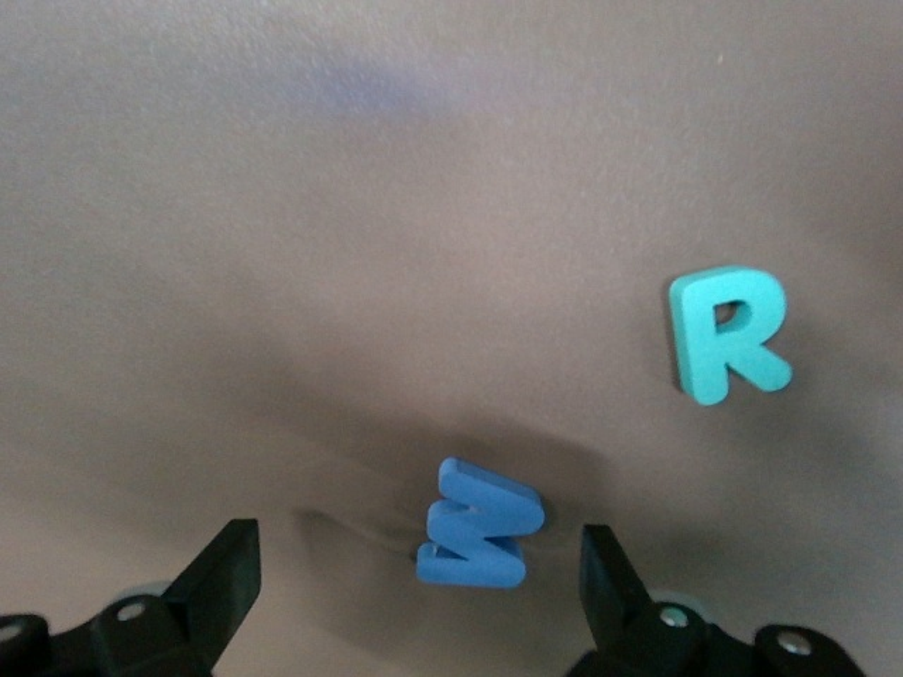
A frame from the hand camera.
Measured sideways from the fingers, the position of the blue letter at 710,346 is 2.9 inches to the right.
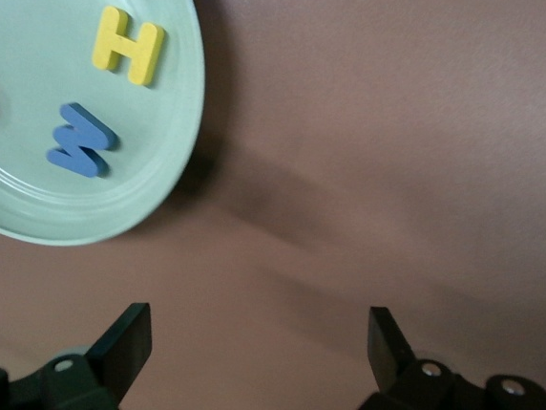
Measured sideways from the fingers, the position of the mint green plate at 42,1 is 4.6 inches to the left.
